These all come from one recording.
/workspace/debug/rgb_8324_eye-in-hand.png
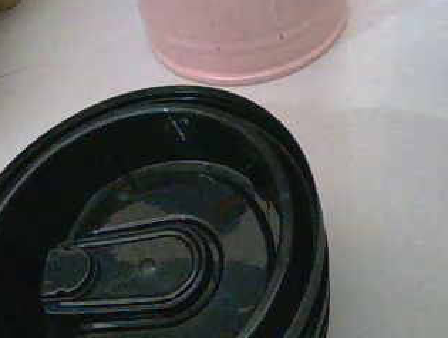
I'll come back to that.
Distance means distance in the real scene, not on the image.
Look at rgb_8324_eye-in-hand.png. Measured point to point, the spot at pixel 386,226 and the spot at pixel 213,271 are 68 mm apart.
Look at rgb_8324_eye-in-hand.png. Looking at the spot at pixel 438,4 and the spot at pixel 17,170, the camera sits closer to the spot at pixel 17,170.
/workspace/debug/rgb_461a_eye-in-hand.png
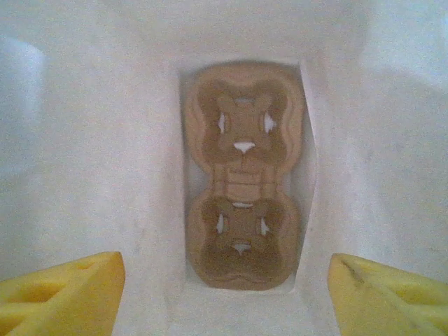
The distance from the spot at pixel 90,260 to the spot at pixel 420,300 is 93 mm.
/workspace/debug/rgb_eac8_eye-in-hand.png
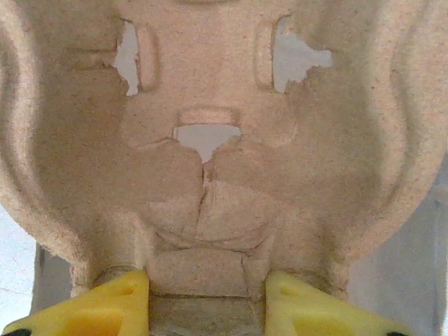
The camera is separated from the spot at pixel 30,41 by 72 mm.
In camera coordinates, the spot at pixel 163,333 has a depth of 87 mm.
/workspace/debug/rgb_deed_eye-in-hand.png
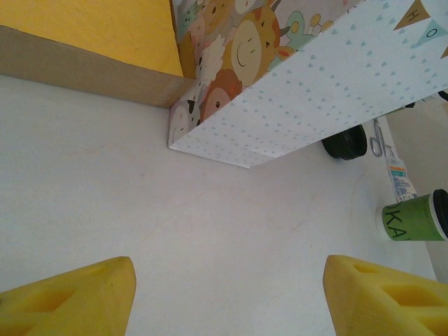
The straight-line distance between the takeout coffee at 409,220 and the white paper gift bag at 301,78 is 412 mm.
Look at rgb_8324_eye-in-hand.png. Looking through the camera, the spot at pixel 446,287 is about 163 mm away.
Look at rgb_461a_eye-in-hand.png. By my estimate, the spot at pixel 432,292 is 68 mm from the camera.
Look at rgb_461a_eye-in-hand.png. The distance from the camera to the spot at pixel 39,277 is 72 mm.
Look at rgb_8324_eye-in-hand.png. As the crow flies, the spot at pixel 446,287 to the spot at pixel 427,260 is 10 mm.
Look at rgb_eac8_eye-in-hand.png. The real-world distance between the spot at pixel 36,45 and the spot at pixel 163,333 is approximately 73 mm.
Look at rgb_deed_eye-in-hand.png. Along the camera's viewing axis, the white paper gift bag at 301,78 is 186 mm out.
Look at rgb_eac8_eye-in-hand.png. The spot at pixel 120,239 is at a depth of 92 mm.
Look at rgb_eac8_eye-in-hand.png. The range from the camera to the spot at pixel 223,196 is 92 mm.
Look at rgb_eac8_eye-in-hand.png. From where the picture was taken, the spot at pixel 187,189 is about 93 mm away.
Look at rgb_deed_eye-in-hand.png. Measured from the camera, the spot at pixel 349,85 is 192 mm away.
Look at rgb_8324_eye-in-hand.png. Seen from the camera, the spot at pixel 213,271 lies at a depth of 138 mm.
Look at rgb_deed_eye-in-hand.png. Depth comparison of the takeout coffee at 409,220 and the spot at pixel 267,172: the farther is the takeout coffee at 409,220.
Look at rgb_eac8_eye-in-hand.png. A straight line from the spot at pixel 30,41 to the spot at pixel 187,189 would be 50 mm long.
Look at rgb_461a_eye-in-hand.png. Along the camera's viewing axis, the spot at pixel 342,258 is 86 mm out.
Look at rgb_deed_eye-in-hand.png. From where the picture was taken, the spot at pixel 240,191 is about 329 mm away.
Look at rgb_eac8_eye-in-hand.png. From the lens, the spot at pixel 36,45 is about 73 mm away.
